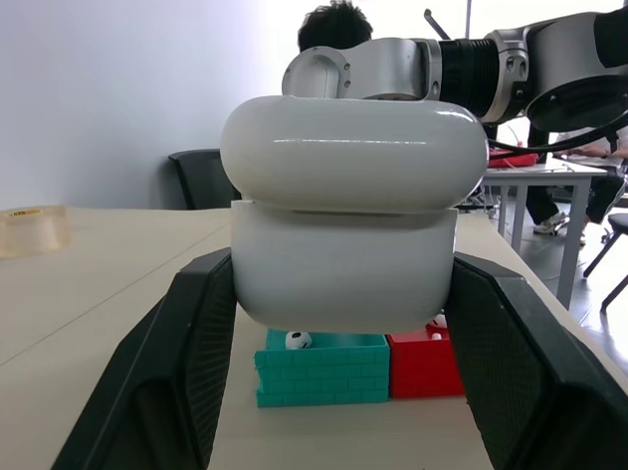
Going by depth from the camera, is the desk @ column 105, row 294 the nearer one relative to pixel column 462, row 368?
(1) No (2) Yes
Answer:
1
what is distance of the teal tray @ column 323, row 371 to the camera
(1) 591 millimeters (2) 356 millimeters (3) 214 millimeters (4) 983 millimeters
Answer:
3
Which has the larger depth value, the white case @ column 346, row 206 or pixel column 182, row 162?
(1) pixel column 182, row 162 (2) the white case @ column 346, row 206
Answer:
1
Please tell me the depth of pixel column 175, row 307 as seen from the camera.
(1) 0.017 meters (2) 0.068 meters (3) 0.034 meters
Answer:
2
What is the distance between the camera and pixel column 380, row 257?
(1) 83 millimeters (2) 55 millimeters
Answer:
1
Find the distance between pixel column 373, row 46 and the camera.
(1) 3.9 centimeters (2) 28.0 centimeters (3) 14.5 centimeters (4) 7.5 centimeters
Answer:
2
